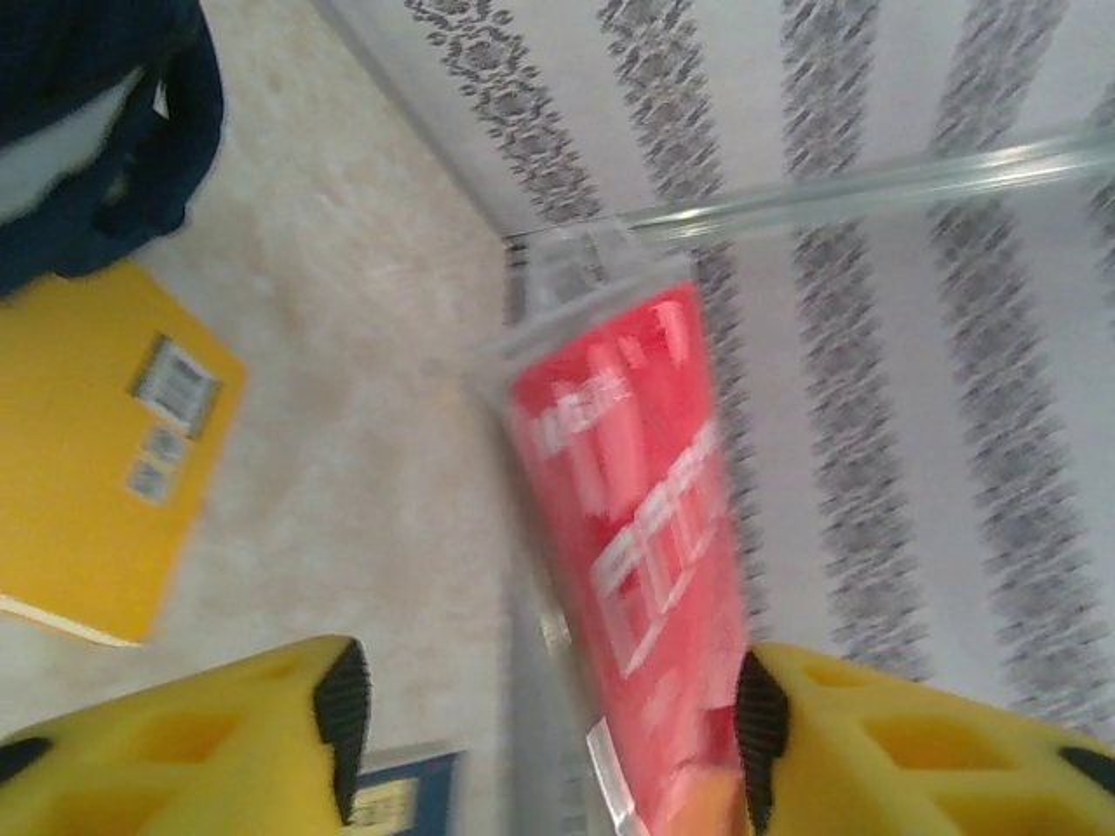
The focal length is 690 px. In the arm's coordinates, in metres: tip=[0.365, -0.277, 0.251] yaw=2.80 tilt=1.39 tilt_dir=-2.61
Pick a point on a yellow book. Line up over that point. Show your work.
Yellow book: pixel (117, 387)
Going straight down, the gripper lands at: (551, 673)
Error right in the image ≈ 0.093 m, ignoring height (the point only appears left of the landing spot because of the viewpoint)
Error up in the image ≈ 0.114 m
Image right, in the arm's axes = (cos(yaw), sin(yaw)) = (cos(2.80), sin(2.80)) = (-0.942, 0.335)
Image up, in the arm's axes = (-sin(yaw), cos(yaw)) = (-0.335, -0.942)
Move = error right · image right + error up · image up = 0.093 · (-0.942, 0.335) + 0.114 · (-0.335, -0.942) = (-0.126, -0.076) m
Target = tip + move = (0.365, -0.277) + (-0.126, -0.076) = (0.239, -0.353) m
Distance to move = √((-0.126)² + (-0.076)²) = 0.147 m
Lined up to begin with (within 0.02 m)? 0.147 ≥ 0.02, so no
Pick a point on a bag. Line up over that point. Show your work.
Bag: pixel (101, 173)
Going straight down, the gripper lands at: (551, 673)
Error right in the image ≈ 0.021 m, ignoring height (the point only appears left of the landing spot because of the viewpoint)
Error up in the image ≈ 0.146 m
Image right, in the arm's axes = (cos(yaw), sin(yaw)) = (cos(2.80), sin(2.80)) = (-0.942, 0.335)
Image up, in the arm's axes = (-sin(yaw), cos(yaw)) = (-0.335, -0.942)
Move = error right · image right + error up · image up = 0.021 · (-0.942, 0.335) + 0.146 · (-0.335, -0.942) = (-0.069, -0.130) m
Target = tip + move = (0.365, -0.277) + (-0.069, -0.130) = (0.296, -0.407) m
Distance to move = √((-0.069)² + (-0.130)²) = 0.147 m
Lined up to begin with (within 0.02 m)? 0.147 ≥ 0.02, so no
